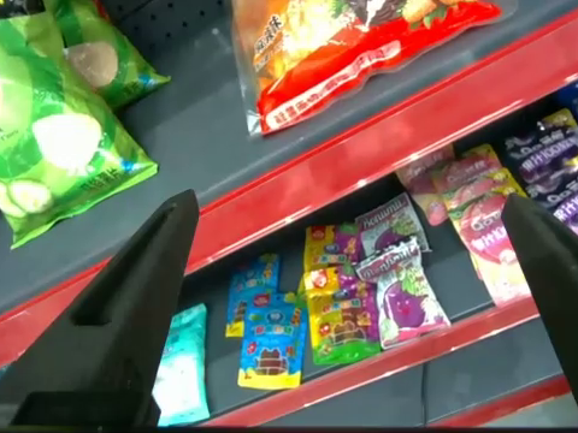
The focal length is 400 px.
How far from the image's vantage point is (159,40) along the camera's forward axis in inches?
18.87

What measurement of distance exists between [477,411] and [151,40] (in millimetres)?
896

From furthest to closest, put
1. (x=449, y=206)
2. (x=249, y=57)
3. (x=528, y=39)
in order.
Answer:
(x=449, y=206) > (x=249, y=57) > (x=528, y=39)

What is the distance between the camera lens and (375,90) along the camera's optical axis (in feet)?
0.826

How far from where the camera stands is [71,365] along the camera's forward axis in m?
0.071

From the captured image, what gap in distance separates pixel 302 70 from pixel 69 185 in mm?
218

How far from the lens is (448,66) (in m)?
0.233

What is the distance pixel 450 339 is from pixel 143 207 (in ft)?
1.494

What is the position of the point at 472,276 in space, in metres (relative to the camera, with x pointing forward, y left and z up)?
(0.564, -0.272, -0.089)

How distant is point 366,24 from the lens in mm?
246

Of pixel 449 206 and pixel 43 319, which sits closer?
pixel 43 319

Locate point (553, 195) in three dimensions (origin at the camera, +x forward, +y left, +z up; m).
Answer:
(0.554, -0.392, 0.031)

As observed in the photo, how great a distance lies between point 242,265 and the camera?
77.2 centimetres

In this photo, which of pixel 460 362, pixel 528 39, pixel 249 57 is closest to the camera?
pixel 528 39

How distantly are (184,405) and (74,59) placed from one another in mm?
546

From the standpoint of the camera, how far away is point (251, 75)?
295 mm

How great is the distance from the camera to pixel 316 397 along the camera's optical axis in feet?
1.991

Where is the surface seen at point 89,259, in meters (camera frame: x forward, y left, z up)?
(0.314, 0.151, -0.033)

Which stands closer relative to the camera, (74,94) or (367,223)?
(74,94)

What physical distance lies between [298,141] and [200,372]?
565 mm

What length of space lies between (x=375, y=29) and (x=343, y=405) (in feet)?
2.848

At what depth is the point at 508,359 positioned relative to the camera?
80.6 centimetres

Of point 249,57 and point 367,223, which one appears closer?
point 249,57
